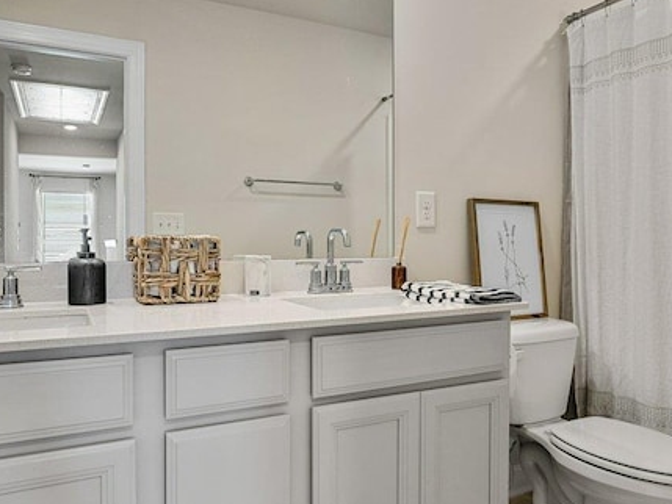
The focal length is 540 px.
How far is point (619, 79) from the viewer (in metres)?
2.12

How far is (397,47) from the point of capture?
1.94 meters

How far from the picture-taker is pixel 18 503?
0.95m

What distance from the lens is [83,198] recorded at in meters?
1.49

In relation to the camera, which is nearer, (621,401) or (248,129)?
(248,129)

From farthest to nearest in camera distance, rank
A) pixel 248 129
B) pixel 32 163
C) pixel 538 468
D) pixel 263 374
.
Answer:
1. pixel 538 468
2. pixel 248 129
3. pixel 32 163
4. pixel 263 374

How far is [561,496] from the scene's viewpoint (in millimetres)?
1970

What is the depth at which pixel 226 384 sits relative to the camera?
1.12m

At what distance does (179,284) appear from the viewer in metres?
1.45

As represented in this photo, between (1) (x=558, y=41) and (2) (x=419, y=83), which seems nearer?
(2) (x=419, y=83)

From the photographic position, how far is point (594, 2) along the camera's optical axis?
2447 mm

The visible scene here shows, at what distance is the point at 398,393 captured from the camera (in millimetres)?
1331

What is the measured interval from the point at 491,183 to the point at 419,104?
18.0 inches

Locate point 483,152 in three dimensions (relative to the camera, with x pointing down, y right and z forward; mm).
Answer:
(-394, 580, 2161)

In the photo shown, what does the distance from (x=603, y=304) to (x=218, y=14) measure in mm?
1784

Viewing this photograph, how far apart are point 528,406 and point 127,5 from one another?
1.83m

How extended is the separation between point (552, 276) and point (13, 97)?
6.86ft

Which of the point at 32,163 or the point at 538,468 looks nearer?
the point at 32,163

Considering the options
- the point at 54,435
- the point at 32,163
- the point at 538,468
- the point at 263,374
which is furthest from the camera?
the point at 538,468

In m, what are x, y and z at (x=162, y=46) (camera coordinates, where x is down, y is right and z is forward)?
(-0.61, -0.51, 1.58)

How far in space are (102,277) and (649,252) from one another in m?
1.87

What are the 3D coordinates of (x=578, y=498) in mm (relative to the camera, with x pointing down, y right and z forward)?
(843, 829, 1910)

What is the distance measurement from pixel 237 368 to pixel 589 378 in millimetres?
1694
